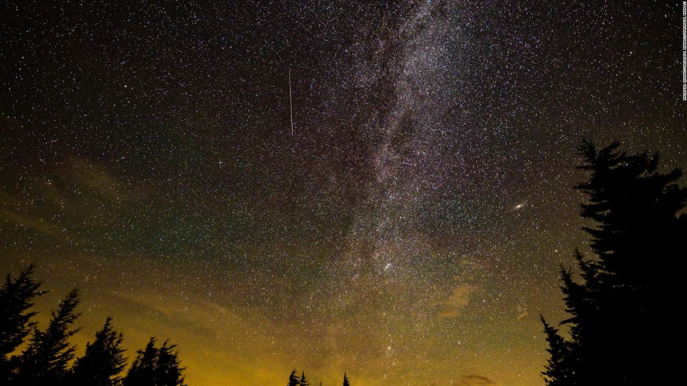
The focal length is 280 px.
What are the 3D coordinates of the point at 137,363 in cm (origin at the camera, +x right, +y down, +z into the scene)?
(-1770, 1462, 2370)

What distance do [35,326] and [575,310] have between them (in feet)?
90.5

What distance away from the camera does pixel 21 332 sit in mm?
14180

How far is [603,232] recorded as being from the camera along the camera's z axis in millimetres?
8312

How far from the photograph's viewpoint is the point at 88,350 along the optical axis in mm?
21234

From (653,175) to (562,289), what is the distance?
8.84 metres

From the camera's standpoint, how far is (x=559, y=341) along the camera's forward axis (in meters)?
13.5

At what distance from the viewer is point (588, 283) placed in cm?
1082

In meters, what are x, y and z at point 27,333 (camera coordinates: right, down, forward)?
(-16.49, 7.36, 14.43)

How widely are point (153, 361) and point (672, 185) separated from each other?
110 ft

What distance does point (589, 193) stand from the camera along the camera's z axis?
887 centimetres

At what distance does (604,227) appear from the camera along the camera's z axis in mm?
8344

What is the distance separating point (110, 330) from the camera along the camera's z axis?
23188mm

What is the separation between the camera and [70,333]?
19.1m

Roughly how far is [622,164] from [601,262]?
10.1 feet

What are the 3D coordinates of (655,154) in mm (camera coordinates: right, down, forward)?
(9106, -1120, 8062)
